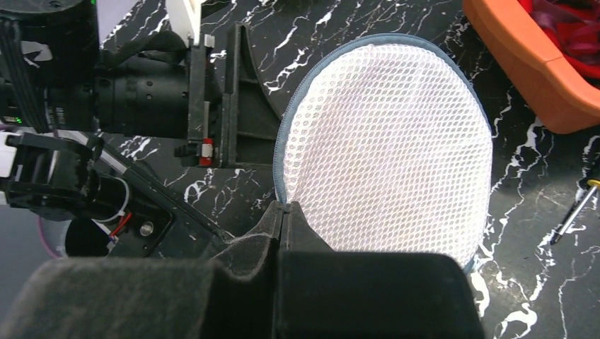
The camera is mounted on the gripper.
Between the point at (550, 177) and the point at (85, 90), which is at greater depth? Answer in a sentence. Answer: Depth comparison of the point at (550, 177) and the point at (85, 90): the farther is the point at (550, 177).
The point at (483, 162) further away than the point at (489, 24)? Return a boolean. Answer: False
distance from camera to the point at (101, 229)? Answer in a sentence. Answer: The depth of the point at (101, 229) is 43.5 cm.
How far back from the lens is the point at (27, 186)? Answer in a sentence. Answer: The estimated depth of the point at (27, 186) from the camera is 30.1 cm.
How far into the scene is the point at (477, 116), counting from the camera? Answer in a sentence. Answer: In camera coordinates, the point at (477, 116) has a depth of 19.0 cm.
